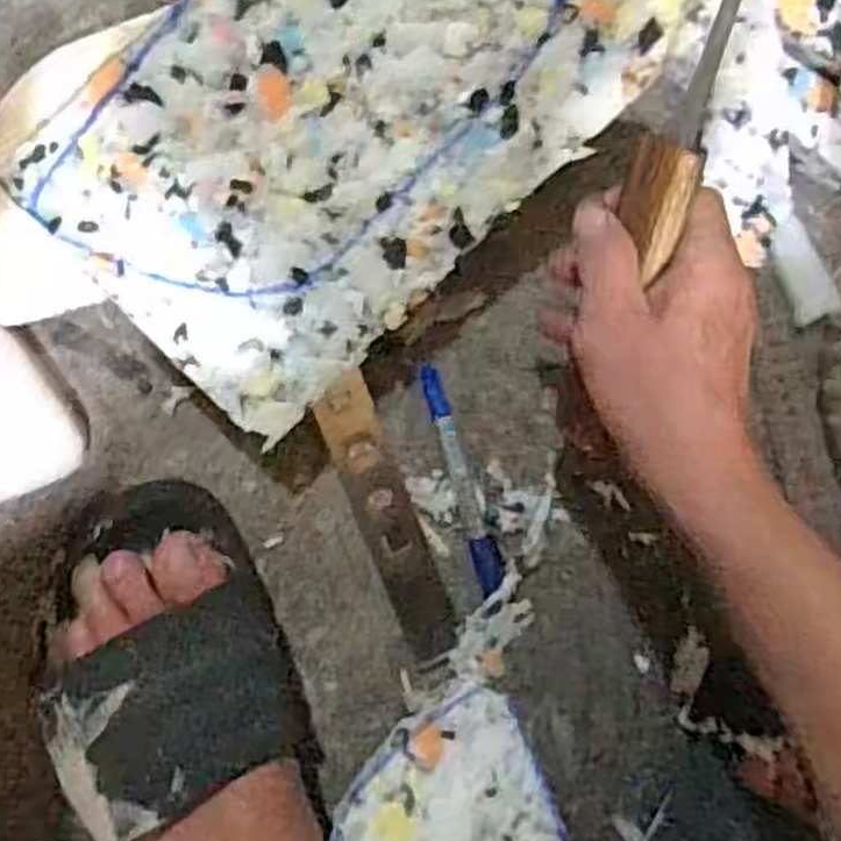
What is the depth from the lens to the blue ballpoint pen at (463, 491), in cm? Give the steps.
Edges: (428, 363), (497, 591)
True size across the view ~ 12.3 cm
Size in the image = sqrt((497 - 428)**2 + (591 - 363)**2) = 238 px
Focal length ~ 920 px
Depth = focal length * true size / size in the image = 920 * 12.3 / 238 = 47.5 cm
